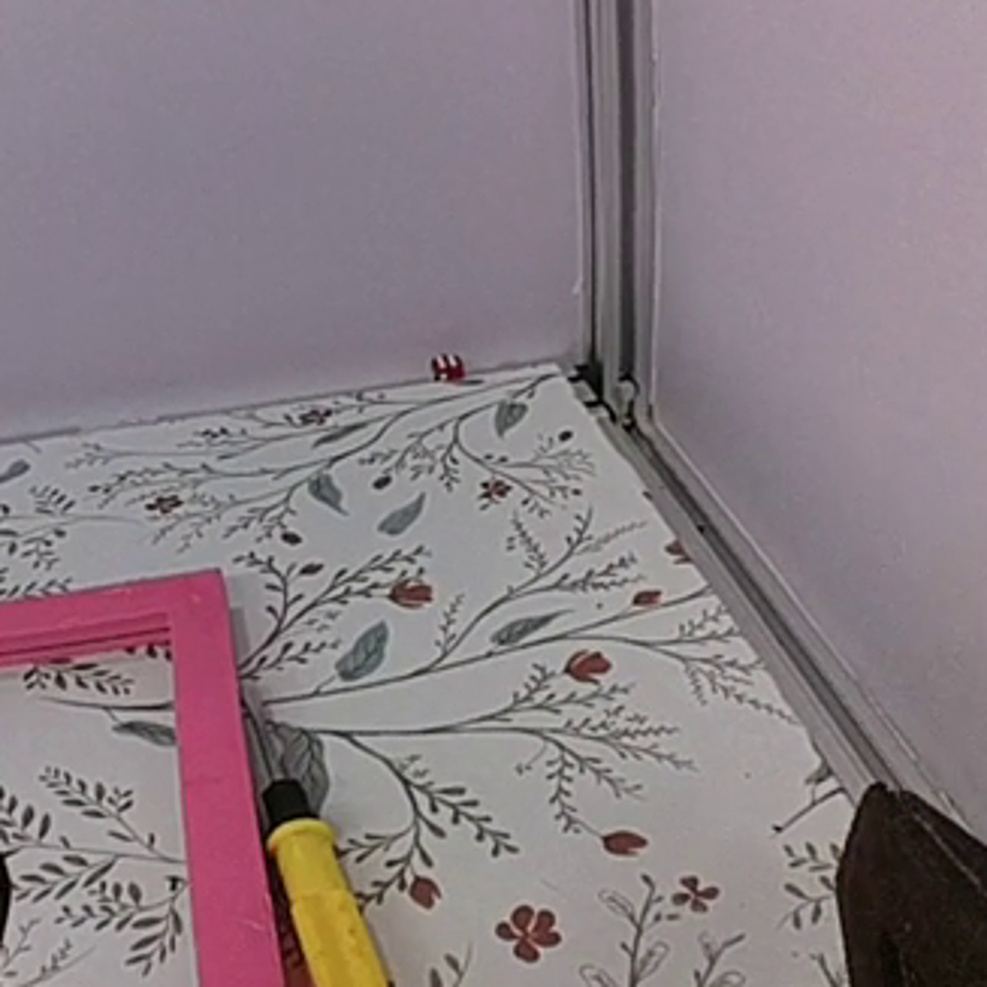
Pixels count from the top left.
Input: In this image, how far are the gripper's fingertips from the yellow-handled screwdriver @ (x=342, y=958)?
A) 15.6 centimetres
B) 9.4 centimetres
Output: A
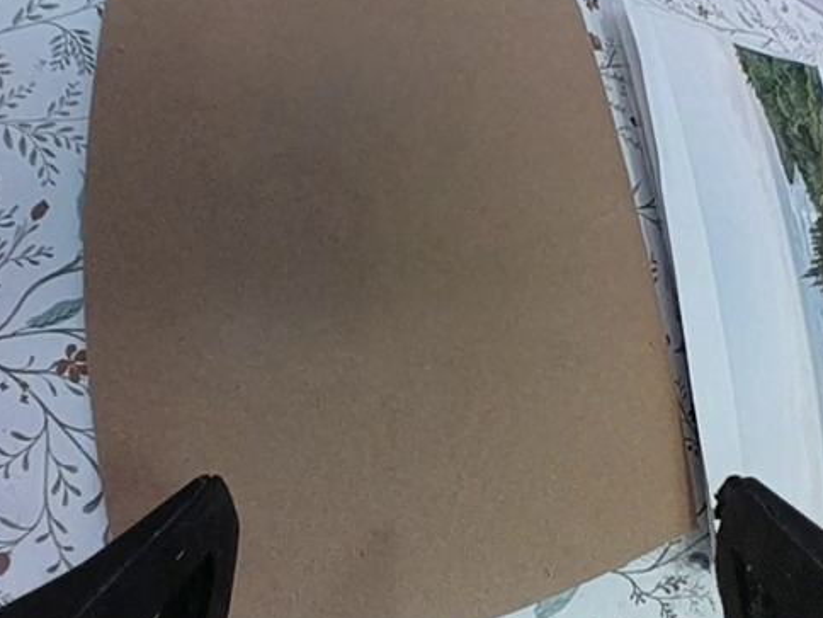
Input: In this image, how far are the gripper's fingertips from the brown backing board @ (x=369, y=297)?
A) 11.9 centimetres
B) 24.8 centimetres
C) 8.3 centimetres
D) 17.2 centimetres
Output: D
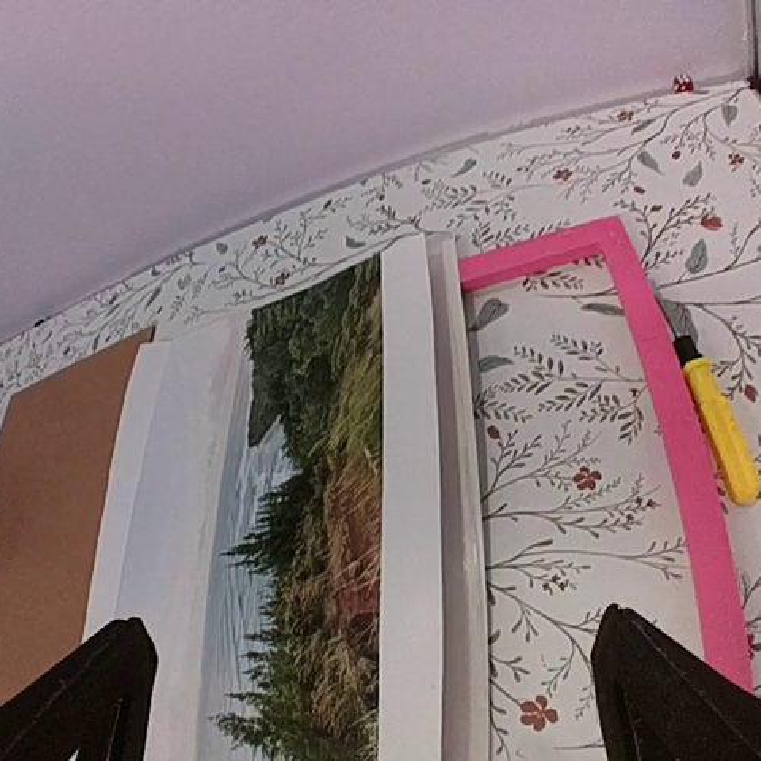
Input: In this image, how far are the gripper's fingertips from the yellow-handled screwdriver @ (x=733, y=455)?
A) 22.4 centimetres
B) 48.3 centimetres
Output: A
